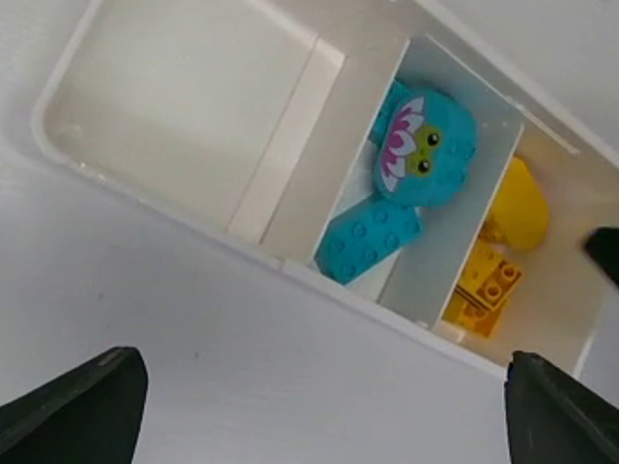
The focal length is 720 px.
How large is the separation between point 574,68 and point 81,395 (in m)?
0.464

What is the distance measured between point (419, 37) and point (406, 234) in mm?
111

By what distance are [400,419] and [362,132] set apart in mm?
203

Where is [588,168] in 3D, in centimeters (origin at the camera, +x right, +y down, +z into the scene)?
(16.4, -3.7, 41.8)

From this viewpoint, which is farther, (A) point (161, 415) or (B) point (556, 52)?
(B) point (556, 52)

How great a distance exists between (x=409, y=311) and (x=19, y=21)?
0.813ft

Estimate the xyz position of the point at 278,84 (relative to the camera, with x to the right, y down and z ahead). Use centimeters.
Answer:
(-1.7, -8.0, 40.3)

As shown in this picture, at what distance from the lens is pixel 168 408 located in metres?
0.394

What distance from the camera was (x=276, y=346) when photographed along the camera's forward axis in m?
0.420

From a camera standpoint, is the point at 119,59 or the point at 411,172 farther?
the point at 411,172

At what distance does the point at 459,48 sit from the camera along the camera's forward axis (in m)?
0.357

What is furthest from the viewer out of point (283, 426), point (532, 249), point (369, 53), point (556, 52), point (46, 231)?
point (556, 52)

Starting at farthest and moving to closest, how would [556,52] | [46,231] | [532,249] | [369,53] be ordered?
[556,52], [532,249], [369,53], [46,231]

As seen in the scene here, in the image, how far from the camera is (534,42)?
19.01 inches

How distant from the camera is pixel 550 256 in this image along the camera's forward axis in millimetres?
449

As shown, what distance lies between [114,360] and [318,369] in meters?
0.306

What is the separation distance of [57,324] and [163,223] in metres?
0.074

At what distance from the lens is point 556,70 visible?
0.493 metres

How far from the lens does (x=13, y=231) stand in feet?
1.160

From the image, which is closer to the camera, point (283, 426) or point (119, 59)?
point (119, 59)

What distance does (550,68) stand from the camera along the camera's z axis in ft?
1.611

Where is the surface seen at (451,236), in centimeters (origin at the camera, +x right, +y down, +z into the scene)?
(8.1, 0.3, 40.5)

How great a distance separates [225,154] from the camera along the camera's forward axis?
39.4 centimetres
